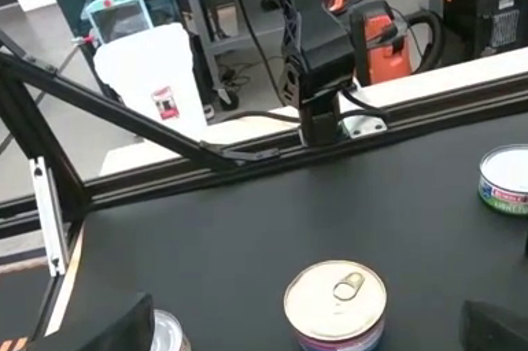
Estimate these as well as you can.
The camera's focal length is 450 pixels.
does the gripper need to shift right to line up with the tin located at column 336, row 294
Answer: yes
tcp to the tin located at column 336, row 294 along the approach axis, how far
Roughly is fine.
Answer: 10 inches
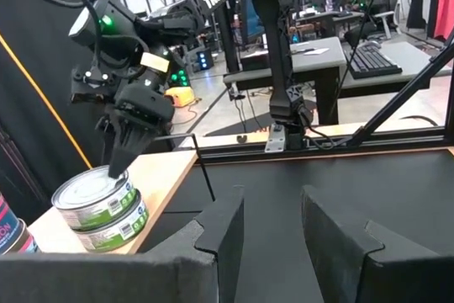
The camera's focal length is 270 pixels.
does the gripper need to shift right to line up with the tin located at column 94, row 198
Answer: no
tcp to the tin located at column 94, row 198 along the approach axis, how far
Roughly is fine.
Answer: 6 inches
